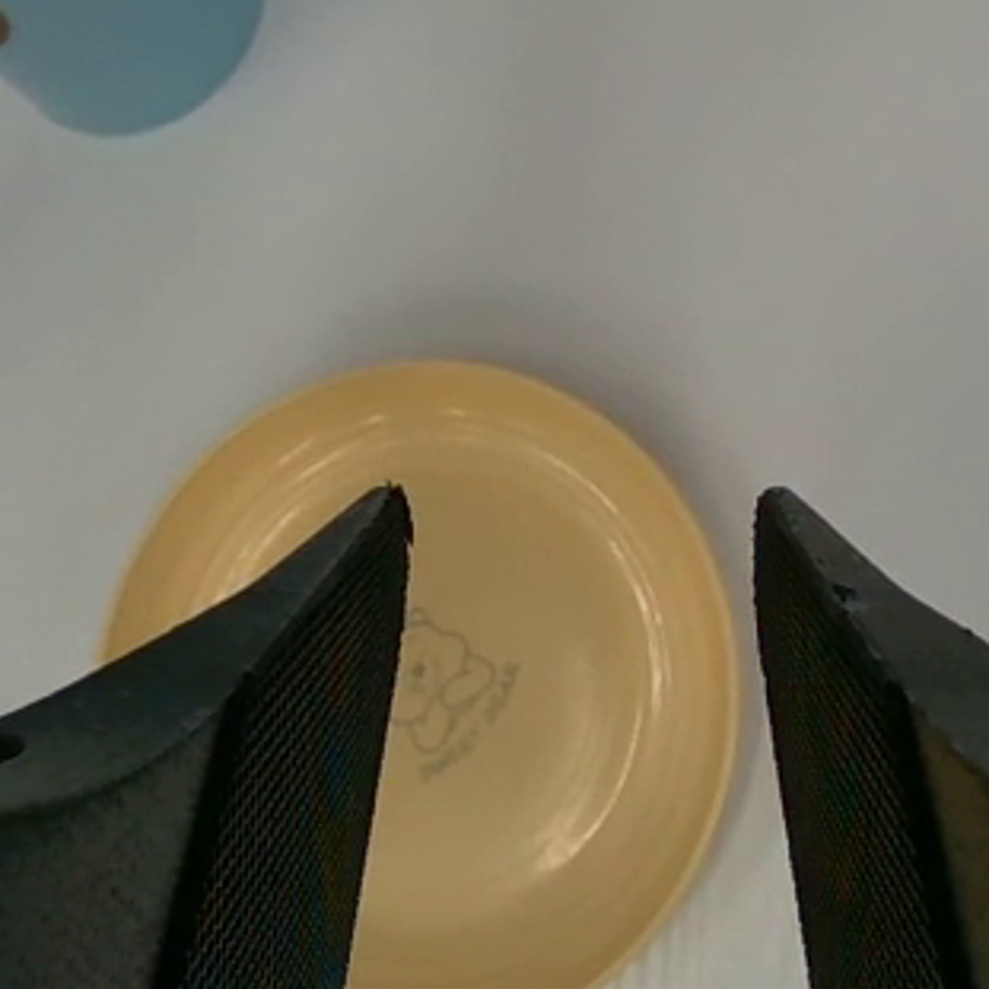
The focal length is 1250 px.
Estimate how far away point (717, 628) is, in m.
0.358
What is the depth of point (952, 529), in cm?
37.6
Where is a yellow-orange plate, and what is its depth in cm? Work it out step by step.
Position in the image: (564, 701)
Opposite edges: (290, 400), (625, 960)
Apparent size = sqrt((625 - 290)^2 + (960 - 400)^2) = 653 px
Physical size ≈ 19.3 cm
Distance from the camera = focal length * physical size / apparent size = 1250 * 19.3 / 653 = 36.9 cm
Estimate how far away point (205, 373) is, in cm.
43.7
